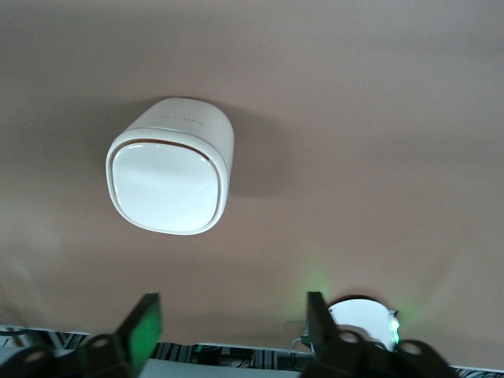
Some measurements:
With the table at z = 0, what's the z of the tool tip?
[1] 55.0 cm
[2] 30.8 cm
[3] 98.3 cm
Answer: 2
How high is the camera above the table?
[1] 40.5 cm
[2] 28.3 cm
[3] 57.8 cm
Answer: 1
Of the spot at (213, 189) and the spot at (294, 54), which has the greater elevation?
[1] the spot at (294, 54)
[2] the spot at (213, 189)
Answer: 2
